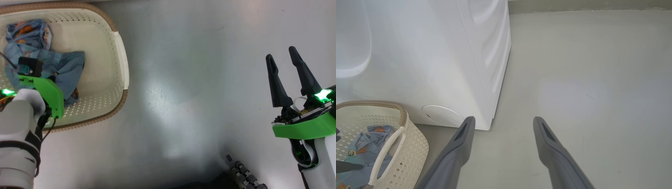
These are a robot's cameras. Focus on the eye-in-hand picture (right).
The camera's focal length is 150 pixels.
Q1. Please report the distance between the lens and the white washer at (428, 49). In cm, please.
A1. It's about 19.5 centimeters away.

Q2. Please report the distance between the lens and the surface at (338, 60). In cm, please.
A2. It's about 26.8 centimeters away.

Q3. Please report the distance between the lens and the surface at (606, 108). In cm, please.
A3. It's about 39.9 centimeters away.

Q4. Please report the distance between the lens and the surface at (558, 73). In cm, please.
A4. It's about 50.6 centimeters away.

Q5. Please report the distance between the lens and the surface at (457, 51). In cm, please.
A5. It's about 20.3 centimeters away.

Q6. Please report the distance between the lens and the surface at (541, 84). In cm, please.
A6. It's about 48.4 centimeters away.

